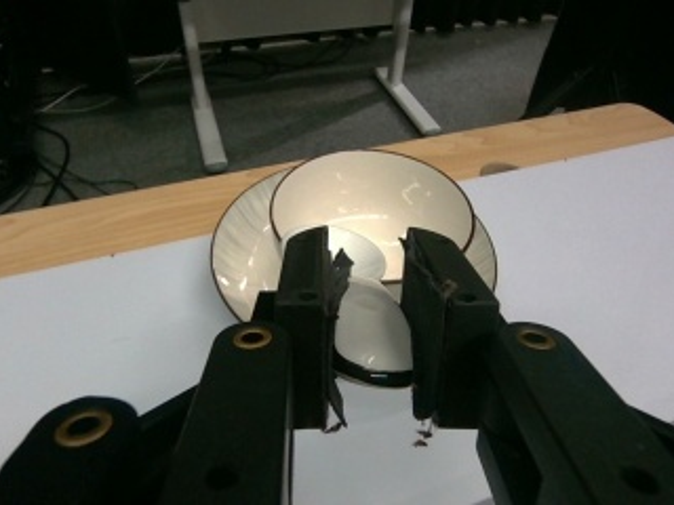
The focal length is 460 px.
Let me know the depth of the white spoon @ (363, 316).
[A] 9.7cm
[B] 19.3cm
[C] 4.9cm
A

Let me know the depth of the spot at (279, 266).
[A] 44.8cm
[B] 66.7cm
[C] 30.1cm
C

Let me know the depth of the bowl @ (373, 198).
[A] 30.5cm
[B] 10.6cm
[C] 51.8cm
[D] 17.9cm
A

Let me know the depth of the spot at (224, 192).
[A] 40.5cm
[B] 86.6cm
A

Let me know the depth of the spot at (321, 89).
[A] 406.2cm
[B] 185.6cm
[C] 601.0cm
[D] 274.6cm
B

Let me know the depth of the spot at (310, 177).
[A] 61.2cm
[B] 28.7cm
B

